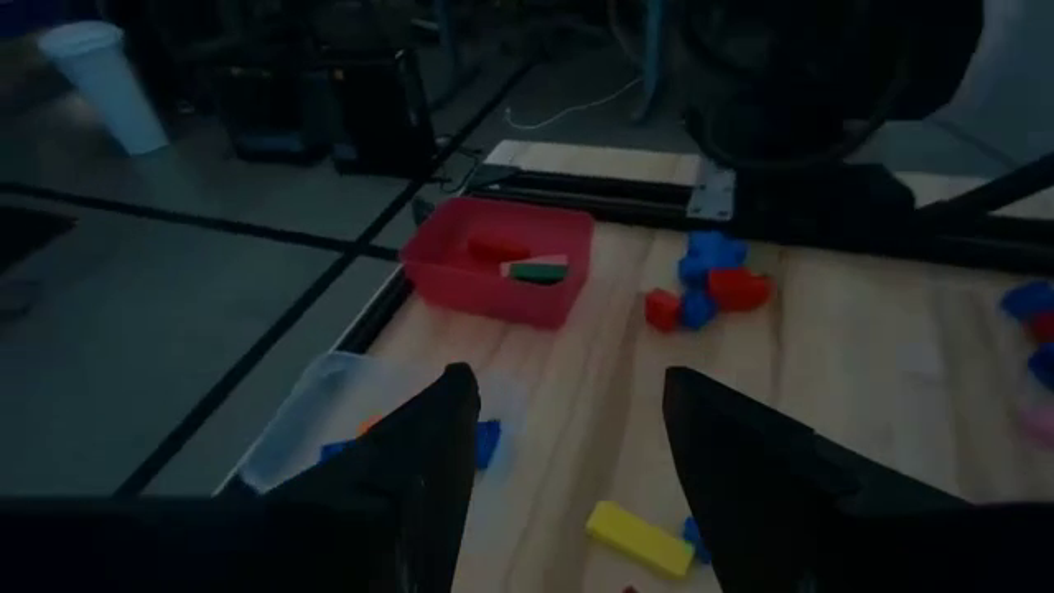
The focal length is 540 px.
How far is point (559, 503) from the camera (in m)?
0.411
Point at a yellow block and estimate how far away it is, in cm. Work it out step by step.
Position in the image: (616, 527)
Edges: (593, 514), (689, 565)
Size in the image = sqrt((689 - 593)^2 + (565 - 514)^2) = 109 px
True size ≈ 7.2 cm
Depth = focal length * true size / size in the image = 540 * 7.2 / 109 = 35.7 cm
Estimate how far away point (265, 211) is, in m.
2.447
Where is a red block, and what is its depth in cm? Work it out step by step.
Position in the image: (741, 290)
Edges: (708, 289), (773, 289)
Size in the image = 773 - 708 = 65 px
True size ≈ 6.6 cm
Depth = focal length * true size / size in the image = 540 * 6.6 / 65 = 54.8 cm
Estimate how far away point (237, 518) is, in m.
0.034
